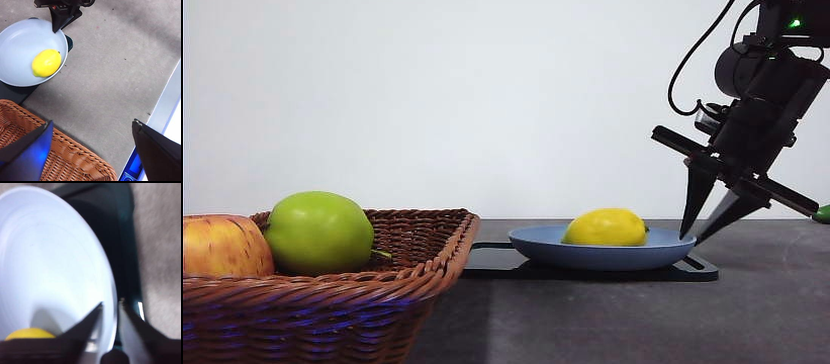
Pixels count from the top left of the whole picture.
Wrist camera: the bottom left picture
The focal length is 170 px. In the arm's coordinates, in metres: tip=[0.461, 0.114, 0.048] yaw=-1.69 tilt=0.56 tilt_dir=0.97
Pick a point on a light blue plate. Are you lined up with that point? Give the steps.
Light blue plate: at (44, 258)
Where the gripper would land: (111, 305)
Offset right in the picture ≈ -0.093 m
Offset up in the picture ≈ 0.034 m
Picture right, in the arm's axes = (cos(yaw), sin(yaw)) = (cos(-1.69), sin(-1.69)) = (-0.119, -0.993)
Picture up, in the arm's axes = (-sin(yaw), cos(yaw)) = (0.993, -0.119)
Move = offset right · picture right + offset up · picture up = -0.093 · (-0.119, -0.993) + 0.034 · (0.993, -0.119) = (0.045, 0.088) m
Goal = tip + move = (0.461, 0.114) + (0.045, 0.088) = (0.506, 0.202) m
Length of the move = √(0.045² + 0.088²) = 0.099 m
Lined up (within 0.02 m)? 0.099 ≥ 0.02, so no
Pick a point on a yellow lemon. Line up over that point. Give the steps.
Yellow lemon: at (29, 334)
Where the gripper would land: (111, 305)
Offset right in the picture ≈ -0.116 m
Offset up in the picture ≈ -0.056 m
Picture right, in the arm's axes = (cos(yaw), sin(yaw)) = (cos(-1.69), sin(-1.69)) = (-0.119, -0.993)
Picture up, in the arm's axes = (-sin(yaw), cos(yaw)) = (0.993, -0.119)
Move = offset right · picture right + offset up · picture up = -0.116 · (-0.119, -0.993) + (-0.056) · (0.993, -0.119) = (-0.042, 0.122) m
Goal = tip + move = (0.461, 0.114) + (-0.042, 0.122) = (0.419, 0.236) m
Length of the move = √((-0.042)² + 0.122²) = 0.129 m
Lined up already (within 0.02 m)? 0.129 ≥ 0.02, so no
